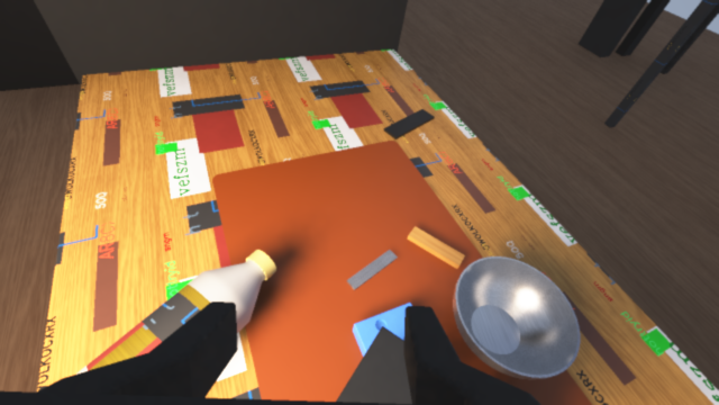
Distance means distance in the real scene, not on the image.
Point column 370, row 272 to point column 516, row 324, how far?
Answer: 168 mm.
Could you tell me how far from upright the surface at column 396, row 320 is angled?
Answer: 90°.
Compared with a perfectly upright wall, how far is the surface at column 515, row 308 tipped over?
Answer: 52°.
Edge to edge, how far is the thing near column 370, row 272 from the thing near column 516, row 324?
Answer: 80 mm.
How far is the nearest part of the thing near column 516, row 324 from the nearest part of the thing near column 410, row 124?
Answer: 270 mm.
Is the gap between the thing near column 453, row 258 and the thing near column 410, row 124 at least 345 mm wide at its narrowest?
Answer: No.
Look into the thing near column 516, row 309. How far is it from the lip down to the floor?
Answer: 49 mm.
